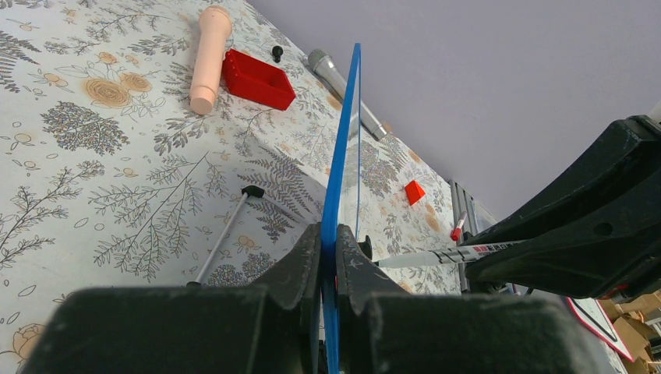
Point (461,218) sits 725 millimeters from the camera.
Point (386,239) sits 491 millimeters from the camera.
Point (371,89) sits 797 millimeters from the camera.
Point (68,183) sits 252 millimeters from the camera.
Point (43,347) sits 31 millimeters from the camera.
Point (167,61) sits 424 millimeters from the camera.
